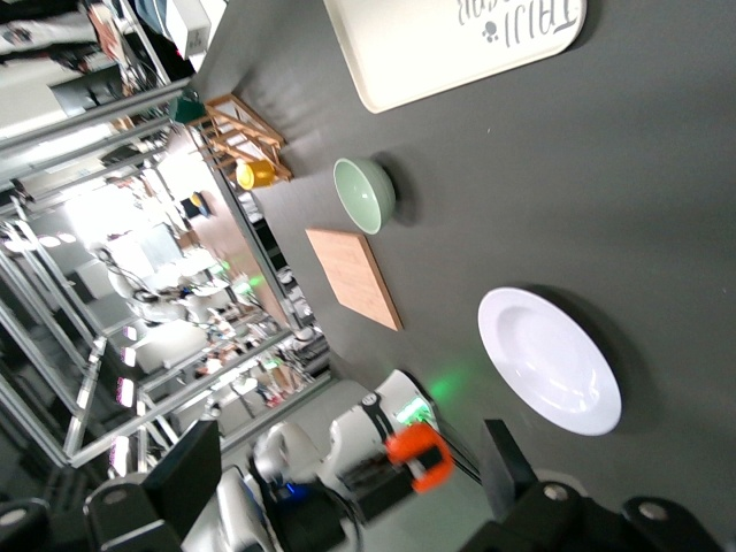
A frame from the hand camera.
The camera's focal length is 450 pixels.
The camera is separated from the surface at (703, 73) by 30.7 cm.
The real-world distance between the surface at (703, 73) and the surface at (205, 119) is approximately 110.2 cm.
Of the surface at (511, 129) and the surface at (474, 328), the one sitting further away is the surface at (474, 328).
The surface at (616, 234) appears at a camera distance of 42.7 cm.
The estimated depth of the surface at (205, 119) from the camera is 114.6 cm.
Between the surface at (697, 403) and the surface at (352, 139), the lens is nearest to the surface at (697, 403).
Straight-line distance, the surface at (697, 403) to the surface at (616, 234): 19.3 cm.
The surface at (352, 139) and the surface at (511, 129) sit about 35.8 cm from each other.
